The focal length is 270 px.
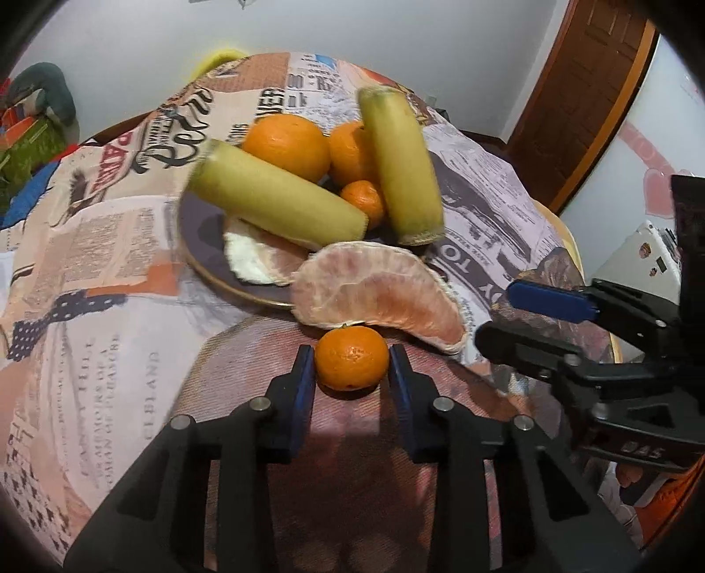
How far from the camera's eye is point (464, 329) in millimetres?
150

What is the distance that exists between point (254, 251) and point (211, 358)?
65 mm

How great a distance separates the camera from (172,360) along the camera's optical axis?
0.116 metres

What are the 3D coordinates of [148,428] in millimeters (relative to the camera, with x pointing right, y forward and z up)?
(-101, 91, -71)

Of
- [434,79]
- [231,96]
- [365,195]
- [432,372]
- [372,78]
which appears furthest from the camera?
[434,79]

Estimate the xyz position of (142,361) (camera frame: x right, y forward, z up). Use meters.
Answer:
(-0.113, 0.109, -0.041)

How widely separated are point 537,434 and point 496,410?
8.4cm

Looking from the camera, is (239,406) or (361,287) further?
(361,287)

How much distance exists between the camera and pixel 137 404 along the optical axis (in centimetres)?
9.5

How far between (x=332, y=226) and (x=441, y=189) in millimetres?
149

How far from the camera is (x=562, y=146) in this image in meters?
1.318

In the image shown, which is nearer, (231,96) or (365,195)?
(365,195)

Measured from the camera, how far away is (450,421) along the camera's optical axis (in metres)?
0.068

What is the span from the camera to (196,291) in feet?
0.471

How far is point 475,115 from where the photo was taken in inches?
64.28

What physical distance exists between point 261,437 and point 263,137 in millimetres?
162

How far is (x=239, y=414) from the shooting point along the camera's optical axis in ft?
0.228
